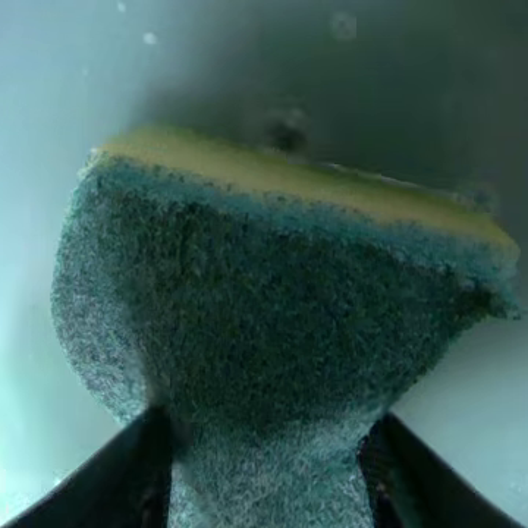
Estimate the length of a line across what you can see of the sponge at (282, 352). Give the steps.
Actual size ≈ 6.0 cm
Edges: (51, 298), (412, 383)
Size in the image = √((412 − 51)² + (383 − 298)²) = 371 px
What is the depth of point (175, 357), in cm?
7.6
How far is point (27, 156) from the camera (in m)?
0.090
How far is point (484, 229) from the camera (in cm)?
7.2
